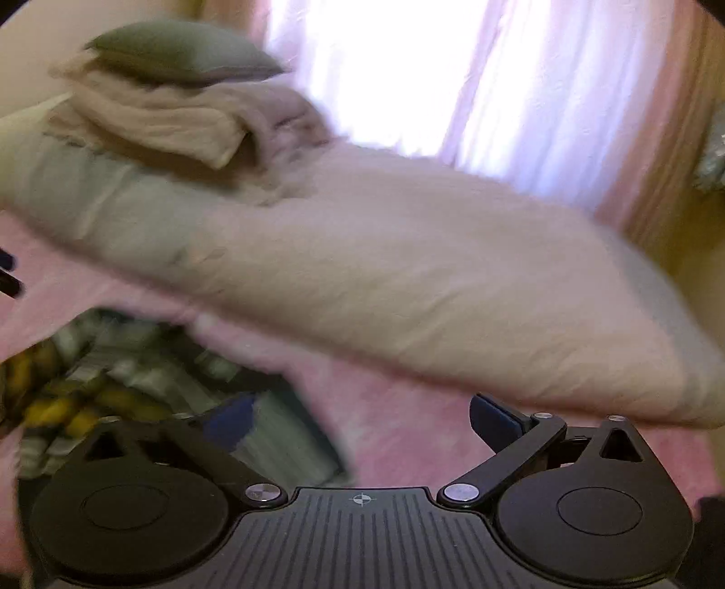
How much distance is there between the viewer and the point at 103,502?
44 millimetres

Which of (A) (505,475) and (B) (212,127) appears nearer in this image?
(A) (505,475)

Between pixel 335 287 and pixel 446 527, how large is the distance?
1.298 feet

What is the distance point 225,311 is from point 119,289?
0.666 feet

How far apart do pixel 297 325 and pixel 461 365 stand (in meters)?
0.217

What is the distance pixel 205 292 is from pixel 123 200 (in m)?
0.267

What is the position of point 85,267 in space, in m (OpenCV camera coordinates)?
(-0.491, -0.088, 0.472)

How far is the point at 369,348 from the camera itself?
1.377 ft

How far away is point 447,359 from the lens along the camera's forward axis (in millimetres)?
410

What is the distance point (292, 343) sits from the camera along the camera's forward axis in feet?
1.463

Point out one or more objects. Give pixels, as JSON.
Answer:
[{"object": "bright curtained window", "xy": [430, 72]}, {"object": "long pale bolster", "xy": [407, 272]}, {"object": "bedspread", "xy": [407, 420]}]

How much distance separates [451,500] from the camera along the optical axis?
5.6 centimetres

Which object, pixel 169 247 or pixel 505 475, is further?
pixel 169 247

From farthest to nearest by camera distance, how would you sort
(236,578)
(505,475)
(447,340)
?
1. (447,340)
2. (505,475)
3. (236,578)

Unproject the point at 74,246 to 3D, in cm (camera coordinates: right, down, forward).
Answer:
(-53.9, -13.3, 47.8)

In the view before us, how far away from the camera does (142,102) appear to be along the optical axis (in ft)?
1.509

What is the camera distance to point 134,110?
460mm

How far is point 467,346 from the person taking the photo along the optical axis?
41.5cm
